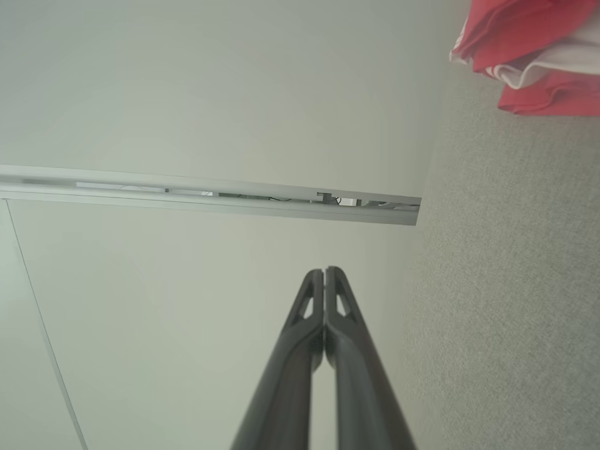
How far does the camera sit from the spot at 238,259? Roughly is fine. Tell me briefly. Answer: Roughly 800 millimeters from the viewpoint.
Looking at this photo, what's the depth of the spot at 90,315? Roughly is fine. Tell me briefly. Answer: It's about 796 millimeters away.
In terms of depth, which comes first from the camera: the spot at 295,185 or the spot at 570,292? Tell me briefly. Answer: The spot at 570,292, I think.
Can you tell if the spot at 4,58 is more than 1300 millimeters away from the camera? Return a boolean. Answer: False
Please report the distance between the lens and the spot at 265,25. Roughly is fine. Tell me briefly. Answer: Close to 659 millimeters.
